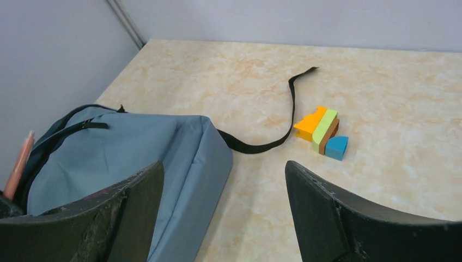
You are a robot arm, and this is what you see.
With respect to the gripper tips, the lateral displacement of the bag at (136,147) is 133 mm to the left.
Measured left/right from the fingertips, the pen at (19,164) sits 272 mm to the left.
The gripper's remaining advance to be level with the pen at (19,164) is 85 mm.
